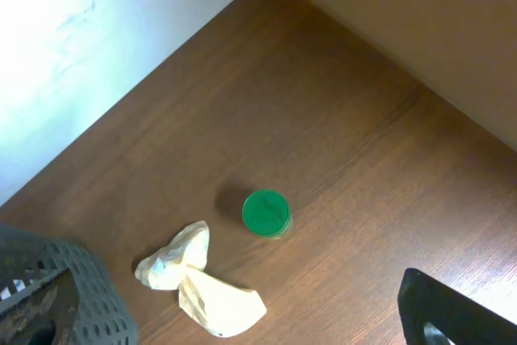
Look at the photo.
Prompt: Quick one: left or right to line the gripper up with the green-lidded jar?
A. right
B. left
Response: A

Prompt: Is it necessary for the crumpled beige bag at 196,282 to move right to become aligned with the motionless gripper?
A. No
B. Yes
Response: B

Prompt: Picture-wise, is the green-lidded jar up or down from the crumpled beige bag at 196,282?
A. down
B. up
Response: B

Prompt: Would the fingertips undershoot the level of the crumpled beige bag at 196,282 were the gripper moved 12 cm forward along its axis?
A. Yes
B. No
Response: A

